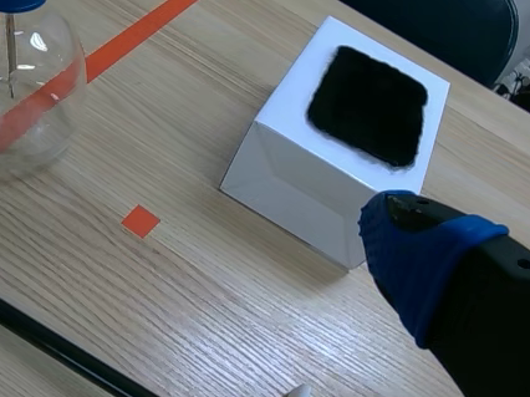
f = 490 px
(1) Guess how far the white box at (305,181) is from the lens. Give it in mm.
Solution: Roughly 316mm.
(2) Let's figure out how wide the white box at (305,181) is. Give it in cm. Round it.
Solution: Roughly 11cm.
